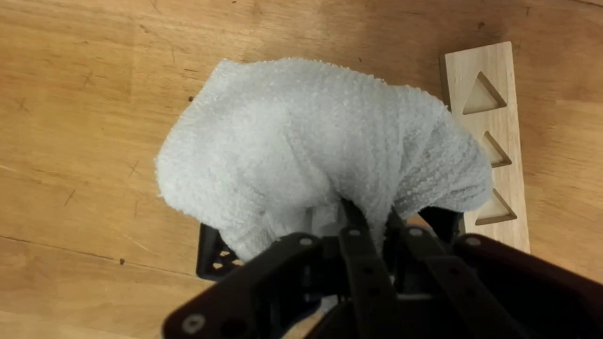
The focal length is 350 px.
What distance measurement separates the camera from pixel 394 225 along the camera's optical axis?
13.7 centimetres

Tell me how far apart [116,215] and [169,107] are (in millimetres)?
115

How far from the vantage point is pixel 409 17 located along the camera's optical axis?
283 mm

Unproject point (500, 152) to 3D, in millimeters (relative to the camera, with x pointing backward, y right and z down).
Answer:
(-290, 165, -16)

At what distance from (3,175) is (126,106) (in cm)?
13.6

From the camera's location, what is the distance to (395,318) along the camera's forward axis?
3.02 inches

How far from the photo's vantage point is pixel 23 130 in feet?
1.019

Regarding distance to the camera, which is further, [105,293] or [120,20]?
[105,293]

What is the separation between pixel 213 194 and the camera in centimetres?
16.6

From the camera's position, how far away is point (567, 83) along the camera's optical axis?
288 mm

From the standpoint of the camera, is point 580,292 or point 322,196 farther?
point 322,196

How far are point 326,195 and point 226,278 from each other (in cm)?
7.1

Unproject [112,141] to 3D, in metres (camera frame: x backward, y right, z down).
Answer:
(-0.309, -0.171, -0.027)

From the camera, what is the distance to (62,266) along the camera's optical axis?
0.333 metres

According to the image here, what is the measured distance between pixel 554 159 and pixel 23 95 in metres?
0.467

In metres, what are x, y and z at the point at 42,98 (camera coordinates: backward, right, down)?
(-0.305, -0.230, -0.064)

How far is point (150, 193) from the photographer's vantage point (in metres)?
0.317

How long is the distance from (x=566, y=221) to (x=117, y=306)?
0.427m

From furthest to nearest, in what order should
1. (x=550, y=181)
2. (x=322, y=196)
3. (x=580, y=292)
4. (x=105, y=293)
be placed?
(x=105, y=293) → (x=550, y=181) → (x=322, y=196) → (x=580, y=292)

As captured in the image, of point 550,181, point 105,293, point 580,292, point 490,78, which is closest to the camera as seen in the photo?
point 580,292

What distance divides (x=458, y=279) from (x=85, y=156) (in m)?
0.327

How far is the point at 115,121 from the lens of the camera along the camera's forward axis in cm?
30.6

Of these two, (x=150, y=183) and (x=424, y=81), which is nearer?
(x=424, y=81)
